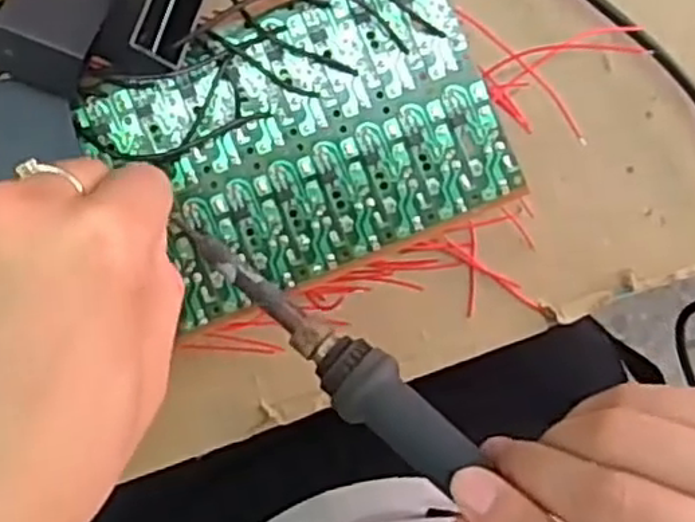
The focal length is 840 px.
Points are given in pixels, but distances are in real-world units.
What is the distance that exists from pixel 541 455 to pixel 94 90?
0.584 ft

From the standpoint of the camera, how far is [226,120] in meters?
0.28

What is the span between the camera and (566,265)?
0.35m

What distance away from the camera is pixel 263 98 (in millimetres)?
278

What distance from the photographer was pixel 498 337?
353 millimetres

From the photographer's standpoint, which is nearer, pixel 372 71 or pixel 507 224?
pixel 372 71

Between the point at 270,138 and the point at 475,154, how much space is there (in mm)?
70

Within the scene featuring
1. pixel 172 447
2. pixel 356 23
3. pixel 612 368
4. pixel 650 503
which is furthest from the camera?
pixel 612 368

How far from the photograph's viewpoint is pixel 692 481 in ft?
0.74

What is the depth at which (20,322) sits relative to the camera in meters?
0.18

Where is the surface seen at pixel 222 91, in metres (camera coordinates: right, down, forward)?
(-0.042, -0.057, 0.276)

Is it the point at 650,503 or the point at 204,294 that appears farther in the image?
the point at 204,294

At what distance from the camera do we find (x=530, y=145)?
34.5 cm

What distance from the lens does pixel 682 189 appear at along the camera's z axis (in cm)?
35.7

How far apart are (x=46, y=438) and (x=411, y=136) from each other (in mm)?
156

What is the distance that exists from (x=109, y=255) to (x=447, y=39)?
0.15 meters

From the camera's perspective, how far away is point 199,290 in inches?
11.28

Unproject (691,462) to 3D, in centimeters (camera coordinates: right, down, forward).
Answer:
(8.6, 5.0, 22.6)

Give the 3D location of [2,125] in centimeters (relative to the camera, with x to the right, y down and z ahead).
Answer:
(-10.3, -4.0, 24.1)

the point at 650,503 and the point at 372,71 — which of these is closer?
the point at 650,503

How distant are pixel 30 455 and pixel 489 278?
21.2cm

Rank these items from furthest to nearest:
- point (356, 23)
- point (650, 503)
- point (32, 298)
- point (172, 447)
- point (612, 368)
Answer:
1. point (612, 368)
2. point (172, 447)
3. point (356, 23)
4. point (650, 503)
5. point (32, 298)

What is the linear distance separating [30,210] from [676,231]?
272 mm
